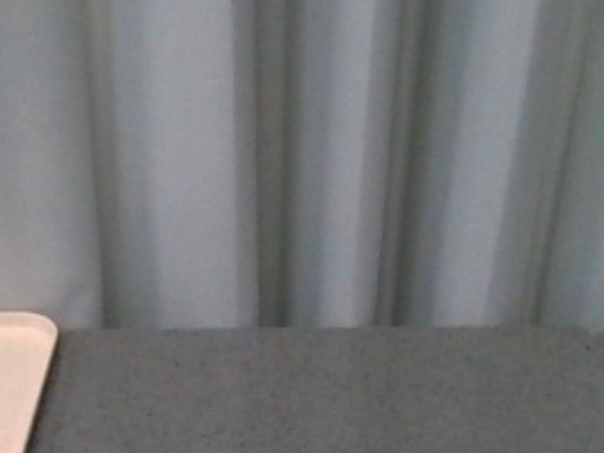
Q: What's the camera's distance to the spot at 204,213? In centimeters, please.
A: 67.2 centimeters.
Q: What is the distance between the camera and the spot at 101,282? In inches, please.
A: 27.5 inches.
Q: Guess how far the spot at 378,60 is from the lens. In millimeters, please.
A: 644 millimeters.
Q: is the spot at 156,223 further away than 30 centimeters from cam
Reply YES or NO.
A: YES.
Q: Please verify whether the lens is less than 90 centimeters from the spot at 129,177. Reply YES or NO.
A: YES.
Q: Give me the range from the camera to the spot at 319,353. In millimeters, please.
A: 684 millimeters.
